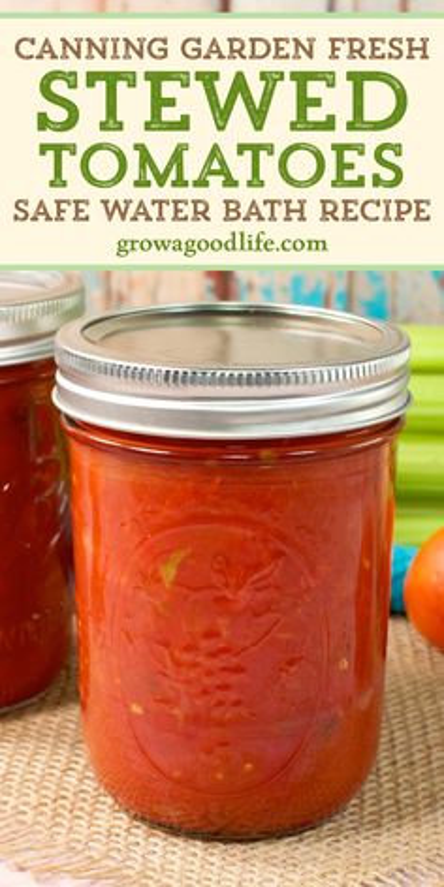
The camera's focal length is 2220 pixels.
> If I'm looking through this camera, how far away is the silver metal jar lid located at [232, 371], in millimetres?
542 millimetres
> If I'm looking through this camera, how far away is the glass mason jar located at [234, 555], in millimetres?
543 millimetres
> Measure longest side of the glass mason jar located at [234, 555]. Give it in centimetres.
13.4 centimetres
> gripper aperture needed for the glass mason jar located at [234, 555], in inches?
3.1 inches
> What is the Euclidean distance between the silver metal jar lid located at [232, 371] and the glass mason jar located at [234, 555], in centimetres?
4.5 centimetres
